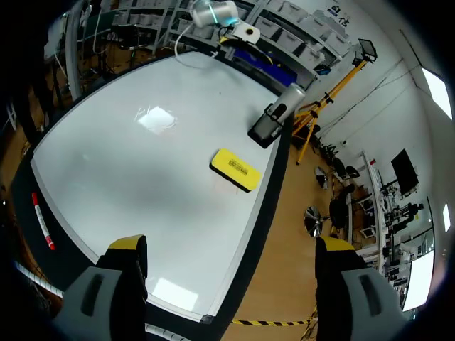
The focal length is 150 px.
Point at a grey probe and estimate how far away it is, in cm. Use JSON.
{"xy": [284, 103], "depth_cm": 31.9}
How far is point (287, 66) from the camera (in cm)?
166.0
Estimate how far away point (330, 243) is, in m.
0.071
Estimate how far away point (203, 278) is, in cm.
21.3
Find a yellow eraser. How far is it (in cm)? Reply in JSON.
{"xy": [234, 170], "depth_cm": 31.6}
